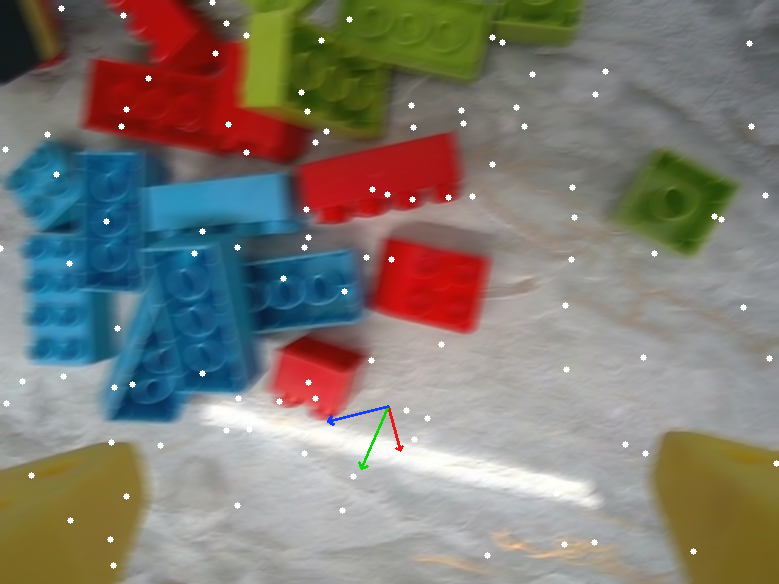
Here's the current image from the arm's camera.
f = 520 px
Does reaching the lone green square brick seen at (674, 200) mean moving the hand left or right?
right

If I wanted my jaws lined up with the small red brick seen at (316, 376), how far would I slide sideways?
left 3.2 cm

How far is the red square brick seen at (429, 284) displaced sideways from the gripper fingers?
right 1.5 cm

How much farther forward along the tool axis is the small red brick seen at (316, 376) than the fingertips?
about 10.4 cm

